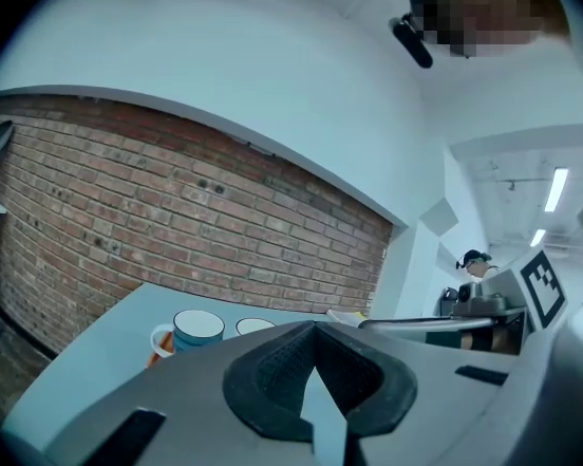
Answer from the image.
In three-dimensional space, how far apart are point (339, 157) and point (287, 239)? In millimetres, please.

426 millimetres

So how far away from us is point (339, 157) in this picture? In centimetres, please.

64.7 centimetres

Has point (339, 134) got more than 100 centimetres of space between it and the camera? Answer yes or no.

no

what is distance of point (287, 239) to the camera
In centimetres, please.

71.5 centimetres

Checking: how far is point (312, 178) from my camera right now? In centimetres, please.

75.2 centimetres

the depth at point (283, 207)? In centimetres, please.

70.5 centimetres

